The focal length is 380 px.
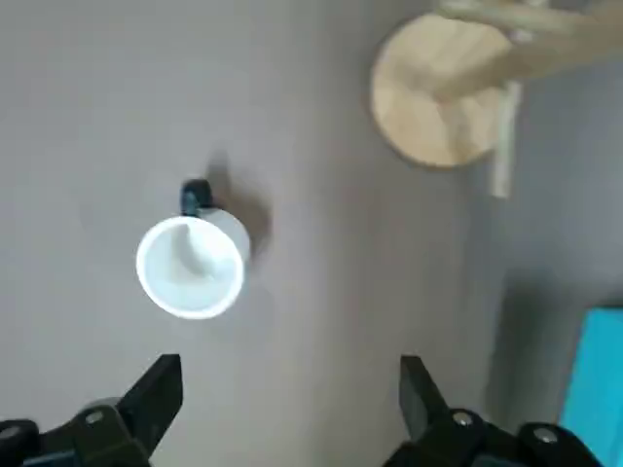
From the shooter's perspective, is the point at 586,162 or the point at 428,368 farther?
the point at 428,368

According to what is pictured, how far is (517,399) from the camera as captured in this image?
1.542 ft

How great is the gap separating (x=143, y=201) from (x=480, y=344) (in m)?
0.419

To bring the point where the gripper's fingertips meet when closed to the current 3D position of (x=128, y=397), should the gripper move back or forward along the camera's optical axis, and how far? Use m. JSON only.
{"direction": "back", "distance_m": 0.047}

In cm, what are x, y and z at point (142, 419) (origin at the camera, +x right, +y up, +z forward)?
(-5.0, -5.3, 11.0)

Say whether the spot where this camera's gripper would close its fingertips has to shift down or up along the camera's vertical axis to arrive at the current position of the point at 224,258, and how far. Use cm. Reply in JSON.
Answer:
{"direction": "up", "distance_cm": 3.0}

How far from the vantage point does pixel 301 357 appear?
450 millimetres

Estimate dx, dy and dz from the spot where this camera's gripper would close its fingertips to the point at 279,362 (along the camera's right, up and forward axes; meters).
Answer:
(-0.032, -0.097, 0.295)

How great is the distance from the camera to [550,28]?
6.69 inches

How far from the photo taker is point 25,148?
15.22 inches

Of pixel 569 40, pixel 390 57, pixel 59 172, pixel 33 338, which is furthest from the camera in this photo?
pixel 33 338

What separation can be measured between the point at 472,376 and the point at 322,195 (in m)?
0.290

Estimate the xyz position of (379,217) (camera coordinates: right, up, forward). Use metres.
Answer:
(0.072, 0.023, 0.411)

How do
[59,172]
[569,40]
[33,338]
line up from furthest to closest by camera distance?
1. [33,338]
2. [59,172]
3. [569,40]

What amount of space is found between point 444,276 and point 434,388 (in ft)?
1.096

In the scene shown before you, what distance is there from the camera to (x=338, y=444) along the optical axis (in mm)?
481

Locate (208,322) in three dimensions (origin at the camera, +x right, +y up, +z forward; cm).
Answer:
(-12.1, -9.7, 43.7)

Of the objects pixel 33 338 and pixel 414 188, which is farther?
pixel 33 338

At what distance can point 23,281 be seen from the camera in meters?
0.422

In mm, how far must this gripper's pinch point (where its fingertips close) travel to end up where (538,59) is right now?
202

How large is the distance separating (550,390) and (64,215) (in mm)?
608

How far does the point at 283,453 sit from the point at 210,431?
98 mm

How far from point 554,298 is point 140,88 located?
1.668 ft

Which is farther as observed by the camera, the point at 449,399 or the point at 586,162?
the point at 449,399

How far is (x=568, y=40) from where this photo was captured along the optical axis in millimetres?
172

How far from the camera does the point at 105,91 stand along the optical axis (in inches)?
14.77

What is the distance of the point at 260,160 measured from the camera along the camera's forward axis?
0.394 metres
